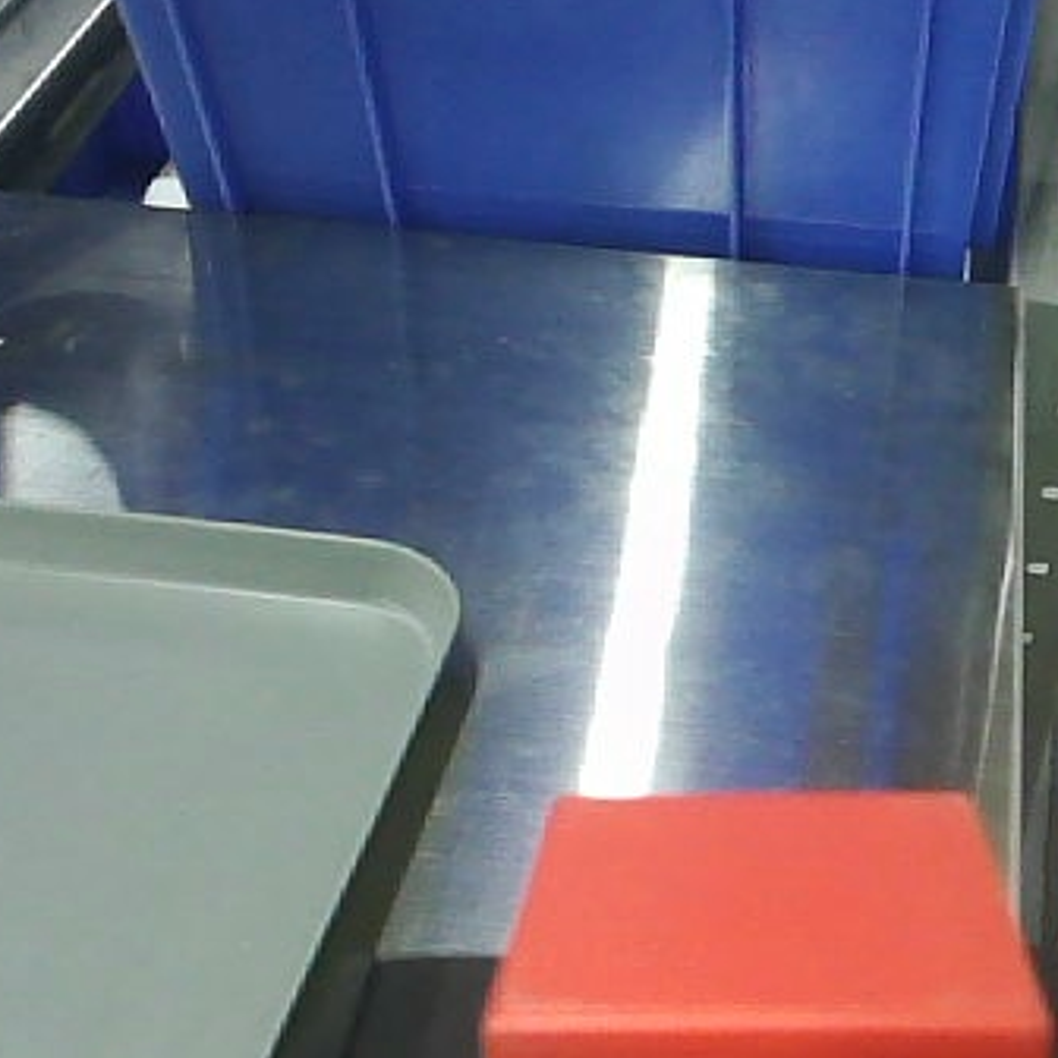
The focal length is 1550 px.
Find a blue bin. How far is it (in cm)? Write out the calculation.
Location: (798, 99)
Endpoints: (159, 103), (1015, 103)
Size in pixels = 1015 − 159 = 856 px
True size ≈ 31.5 cm
Depth = focal length × true size ÷ size in pixels = 1550 × 31.5 ÷ 856 = 57.0 cm
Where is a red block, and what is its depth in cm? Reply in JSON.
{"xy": [769, 1034], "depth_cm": 8.6}
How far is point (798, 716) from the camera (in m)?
0.397
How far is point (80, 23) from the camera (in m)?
0.711
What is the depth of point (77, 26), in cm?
71.1
